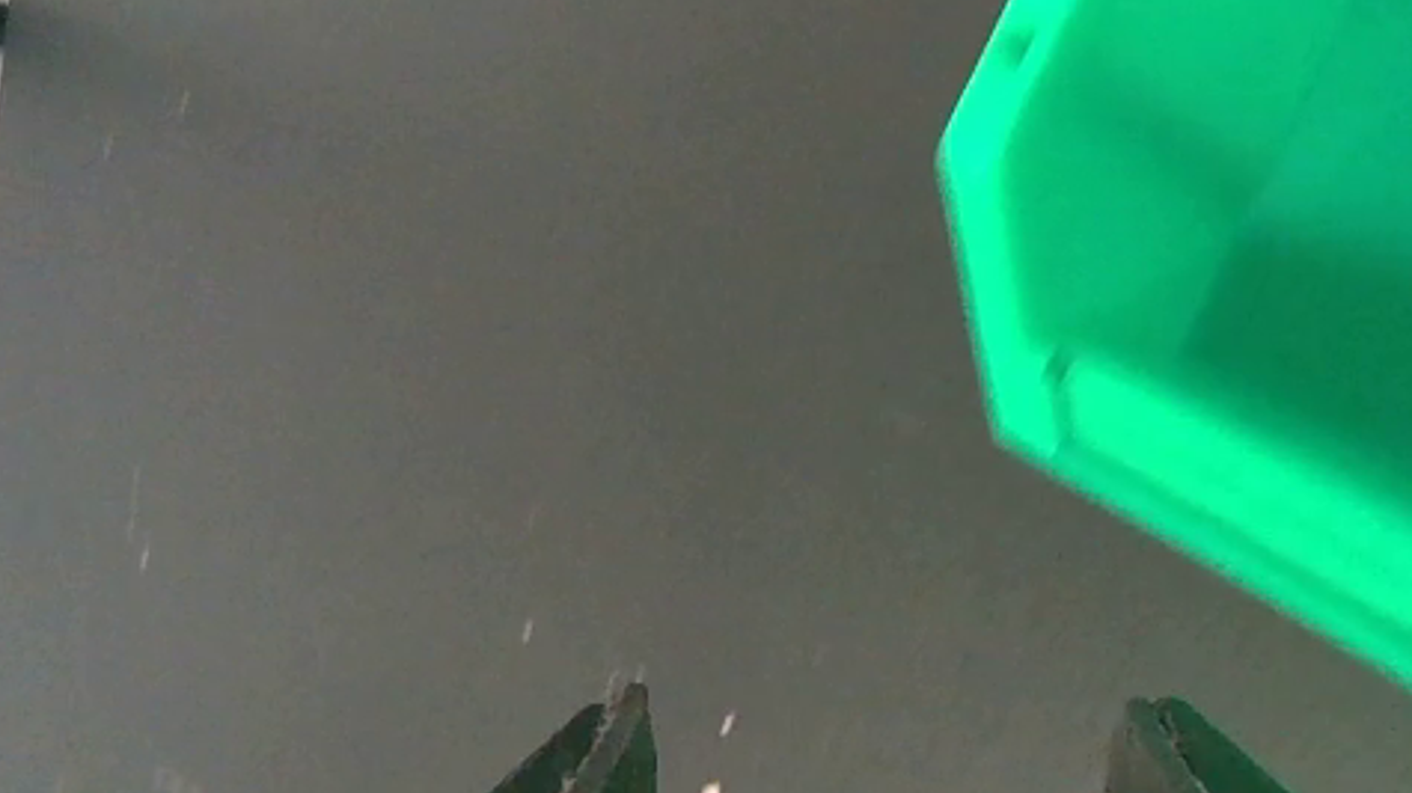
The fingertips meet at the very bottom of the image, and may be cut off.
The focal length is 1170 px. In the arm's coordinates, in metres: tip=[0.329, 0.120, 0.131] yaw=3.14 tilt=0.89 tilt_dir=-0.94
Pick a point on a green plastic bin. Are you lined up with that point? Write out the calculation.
Green plastic bin: pixel (1386, 239)
Going straight down, the gripper lands at: (1324, 684)
Error right in the picture ≈ 0.018 m
Error up in the picture ≈ 0.073 m
Picture right, in the arm's axes = (cos(yaw), sin(yaw)) = (cos(3.14), sin(3.14)) = (-1.000, 0.002)
Picture up, in the arm's axes = (-sin(yaw), cos(yaw)) = (-0.002, -1.000)
Move = error right · picture right + error up · picture up = 0.018 · (-1.000, 0.002) + 0.073 · (-0.002, -1.000) = (-0.018, -0.073) m
New position = tip + move = (0.329, 0.120) + (-0.018, -0.073) = (0.311, 0.047) m
Distance to move = √((-0.018)² + (-0.073)²) = 0.075 m
Lined up (within 0.02 m)? 0.075 ≥ 0.02, so no
